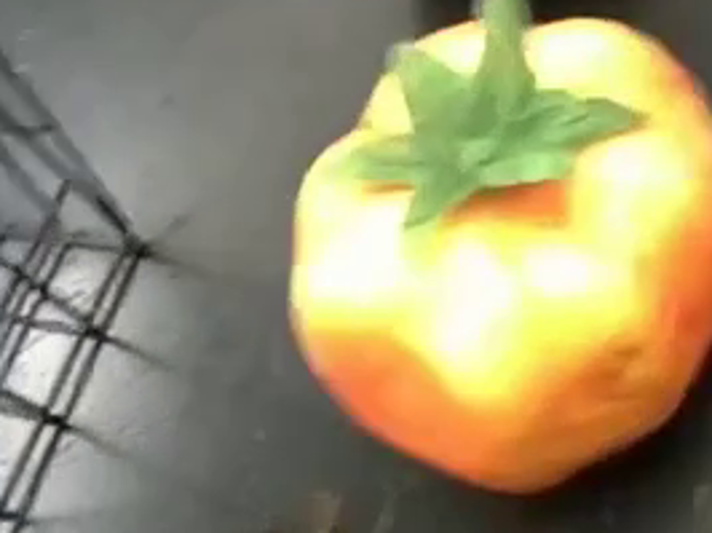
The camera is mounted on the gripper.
width of the pepper at (523,255)? Measure in centimetres. Just the number.
6.7
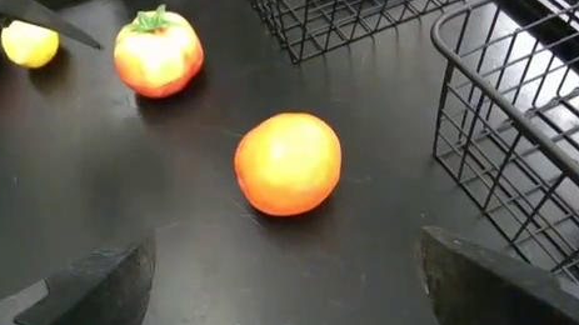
width of the round orange fruit at (288,164)? Measure in centimetres. Just the number.
7.7
